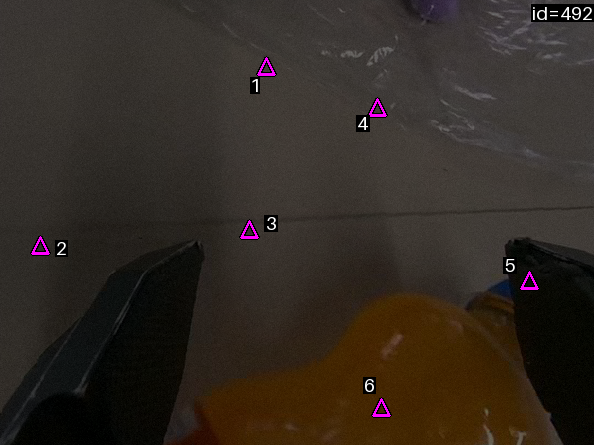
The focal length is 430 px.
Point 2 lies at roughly 0.118 meters from the camera.
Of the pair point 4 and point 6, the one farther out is point 4.
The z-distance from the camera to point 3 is 0.134 meters.
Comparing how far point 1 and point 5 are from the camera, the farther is point 1.
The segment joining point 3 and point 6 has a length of 0.068 meters.
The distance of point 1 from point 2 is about 0.099 meters.
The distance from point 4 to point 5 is 0.100 meters.
